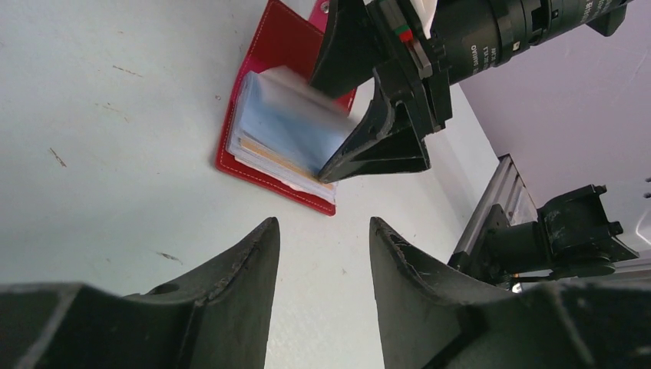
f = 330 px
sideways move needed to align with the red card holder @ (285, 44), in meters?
0.031 left
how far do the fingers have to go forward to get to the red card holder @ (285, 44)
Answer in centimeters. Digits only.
17.6
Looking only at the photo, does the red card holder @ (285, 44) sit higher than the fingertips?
yes
